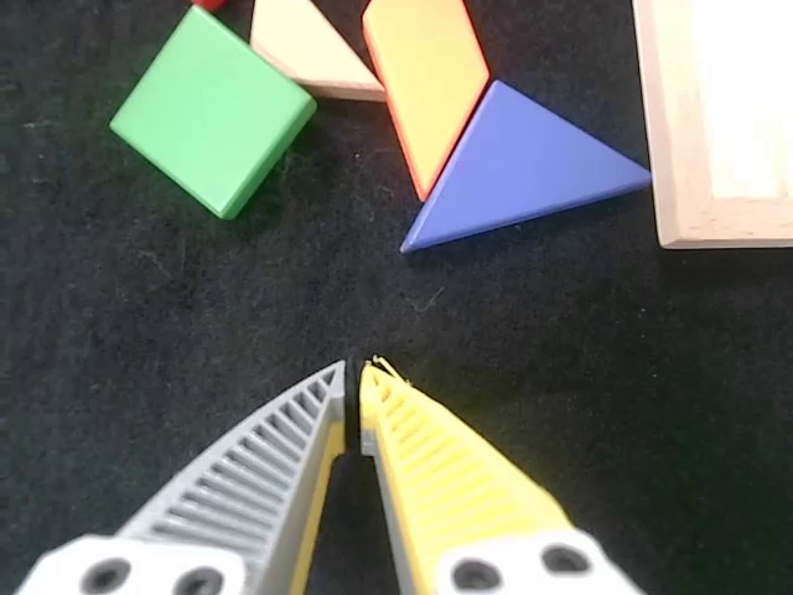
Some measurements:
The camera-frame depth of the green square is 13 cm.
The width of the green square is 4 cm.
